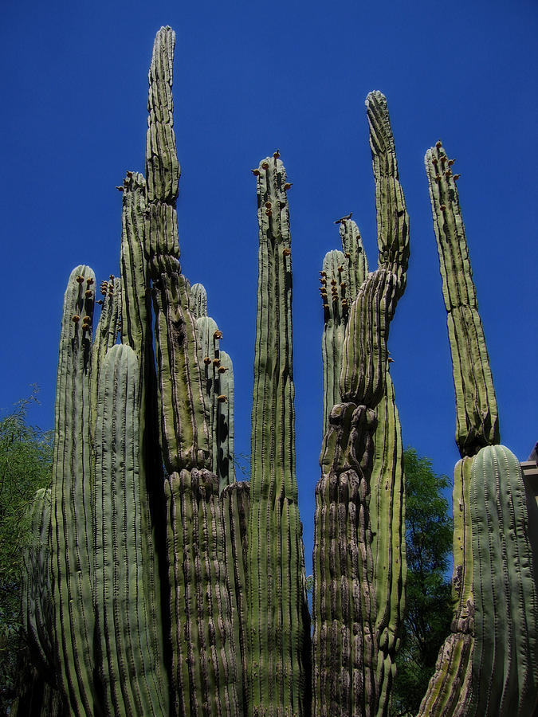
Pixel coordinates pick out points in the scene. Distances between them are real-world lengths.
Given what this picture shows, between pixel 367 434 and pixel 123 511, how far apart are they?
1600 mm

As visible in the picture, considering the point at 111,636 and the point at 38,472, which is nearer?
the point at 111,636

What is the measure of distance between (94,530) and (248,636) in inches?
44.2

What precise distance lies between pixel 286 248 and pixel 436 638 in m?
8.22

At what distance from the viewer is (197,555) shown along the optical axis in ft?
13.1

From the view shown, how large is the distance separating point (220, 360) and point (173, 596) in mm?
2365

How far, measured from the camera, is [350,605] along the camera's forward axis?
12.9 ft

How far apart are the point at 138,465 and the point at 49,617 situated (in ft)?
5.78

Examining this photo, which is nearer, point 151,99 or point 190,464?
point 190,464

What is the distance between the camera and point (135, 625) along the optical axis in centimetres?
398

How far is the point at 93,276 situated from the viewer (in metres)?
5.47

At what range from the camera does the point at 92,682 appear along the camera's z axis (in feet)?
13.0

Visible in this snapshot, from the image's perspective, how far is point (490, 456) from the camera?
4090mm

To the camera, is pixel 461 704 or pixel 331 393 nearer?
pixel 461 704

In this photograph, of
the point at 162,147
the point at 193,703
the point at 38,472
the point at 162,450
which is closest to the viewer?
the point at 193,703

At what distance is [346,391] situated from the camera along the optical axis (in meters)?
4.54

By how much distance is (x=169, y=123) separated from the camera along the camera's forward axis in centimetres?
551

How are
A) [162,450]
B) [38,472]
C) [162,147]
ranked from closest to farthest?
[162,450], [162,147], [38,472]

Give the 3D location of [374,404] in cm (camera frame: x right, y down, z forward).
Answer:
(70, 30, 458)

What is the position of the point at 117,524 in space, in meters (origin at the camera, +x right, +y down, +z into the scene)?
(-0.91, 1.00, 4.13)

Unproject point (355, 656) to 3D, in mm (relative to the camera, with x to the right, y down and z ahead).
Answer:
(480, 1661, 3848)

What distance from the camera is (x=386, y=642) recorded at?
397 centimetres

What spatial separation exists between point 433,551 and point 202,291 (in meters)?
7.10
